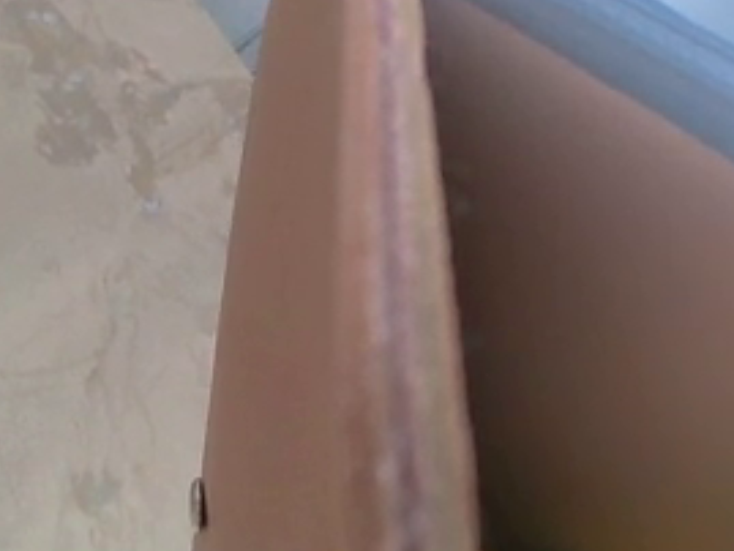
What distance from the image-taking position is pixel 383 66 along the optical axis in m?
0.068

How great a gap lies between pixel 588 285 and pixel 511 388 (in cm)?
1.0

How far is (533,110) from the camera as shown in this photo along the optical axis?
0.073 metres

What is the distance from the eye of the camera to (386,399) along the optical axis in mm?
60

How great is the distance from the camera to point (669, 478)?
7.4 cm

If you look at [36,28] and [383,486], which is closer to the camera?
[383,486]

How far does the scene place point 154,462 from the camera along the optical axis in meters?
0.419

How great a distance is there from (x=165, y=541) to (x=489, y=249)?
0.352 m

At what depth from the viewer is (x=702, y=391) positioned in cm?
7.1

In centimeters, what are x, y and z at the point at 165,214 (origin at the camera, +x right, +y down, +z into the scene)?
(-9.6, -3.0, 50.8)

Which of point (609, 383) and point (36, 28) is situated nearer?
point (609, 383)

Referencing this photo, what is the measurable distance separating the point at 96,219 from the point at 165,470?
0.378ft

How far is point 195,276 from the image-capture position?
501 millimetres

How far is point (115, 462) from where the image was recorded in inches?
15.87

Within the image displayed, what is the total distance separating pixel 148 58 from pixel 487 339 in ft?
1.696

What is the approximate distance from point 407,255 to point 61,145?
43.3 centimetres

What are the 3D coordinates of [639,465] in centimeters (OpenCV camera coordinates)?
(1.9, 1.3, 7.5)

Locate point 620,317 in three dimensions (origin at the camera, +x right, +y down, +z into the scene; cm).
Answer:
(1.7, 0.3, 7.3)

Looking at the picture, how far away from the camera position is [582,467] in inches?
3.05
